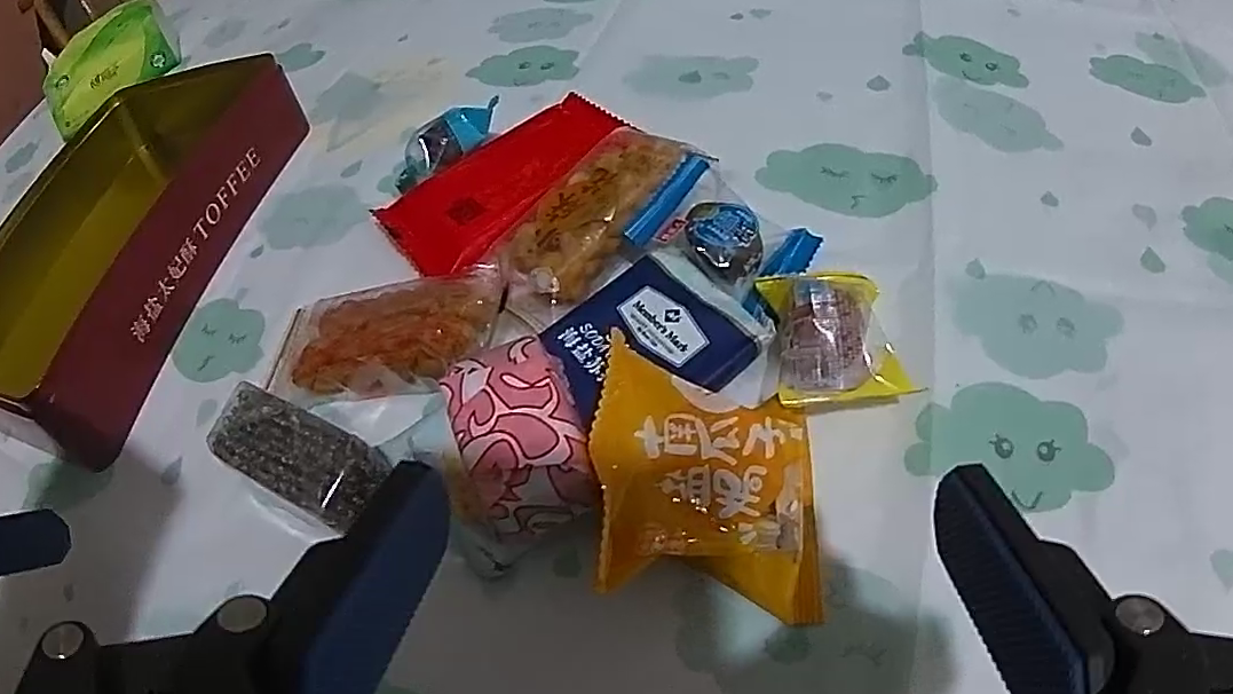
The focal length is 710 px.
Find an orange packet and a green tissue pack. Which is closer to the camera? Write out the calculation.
Orange packet: pixel (716, 484), depth ≈ 16.7 cm
Green tissue pack: pixel (131, 46), depth ≈ 43.9 cm
Comparison: 16.7 < 43.9
Answer: orange packet
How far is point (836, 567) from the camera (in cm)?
17.5
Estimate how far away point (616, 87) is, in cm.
34.1
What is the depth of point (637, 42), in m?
0.37
